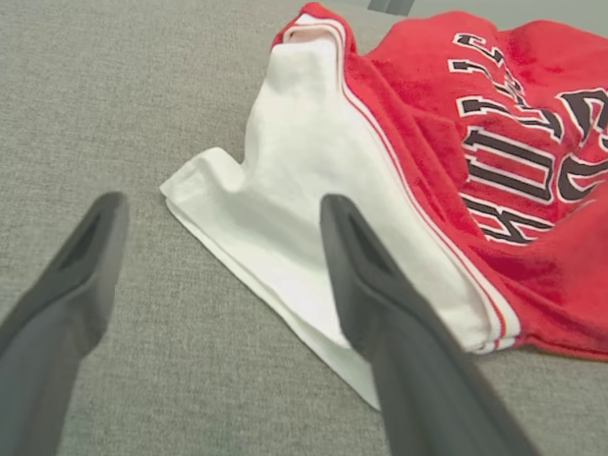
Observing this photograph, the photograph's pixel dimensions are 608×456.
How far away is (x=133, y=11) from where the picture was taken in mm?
300

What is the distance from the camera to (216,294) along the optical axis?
180 mm

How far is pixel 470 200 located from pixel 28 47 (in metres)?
0.24

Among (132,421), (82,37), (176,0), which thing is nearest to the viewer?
(132,421)

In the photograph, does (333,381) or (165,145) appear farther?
(165,145)

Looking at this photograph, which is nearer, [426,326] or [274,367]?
[426,326]

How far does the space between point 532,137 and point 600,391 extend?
0.11 m

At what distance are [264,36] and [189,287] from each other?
8.26 inches

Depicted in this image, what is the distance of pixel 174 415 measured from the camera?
0.15 meters

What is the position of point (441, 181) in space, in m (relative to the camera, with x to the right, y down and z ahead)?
(0.055, -0.020, 0.212)

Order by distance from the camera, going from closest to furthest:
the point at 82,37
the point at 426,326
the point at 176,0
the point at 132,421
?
the point at 426,326 → the point at 132,421 → the point at 82,37 → the point at 176,0

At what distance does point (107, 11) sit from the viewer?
0.29 m

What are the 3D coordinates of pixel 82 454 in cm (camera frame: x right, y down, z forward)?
(-6.4, 6.7, 13.6)

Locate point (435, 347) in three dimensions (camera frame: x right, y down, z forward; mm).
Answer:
(19, 17, 78)

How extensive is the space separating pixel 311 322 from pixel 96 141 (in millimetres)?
124

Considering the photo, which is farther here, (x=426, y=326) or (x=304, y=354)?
(x=304, y=354)

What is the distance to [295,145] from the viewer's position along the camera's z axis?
185mm

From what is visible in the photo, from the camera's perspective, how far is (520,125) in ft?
0.80

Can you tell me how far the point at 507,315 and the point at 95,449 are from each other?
0.450ft

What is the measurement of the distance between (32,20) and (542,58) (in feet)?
1.08

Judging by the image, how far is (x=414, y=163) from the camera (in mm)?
209

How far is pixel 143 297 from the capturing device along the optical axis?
16.9 centimetres

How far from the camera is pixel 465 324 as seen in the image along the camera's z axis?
0.18m
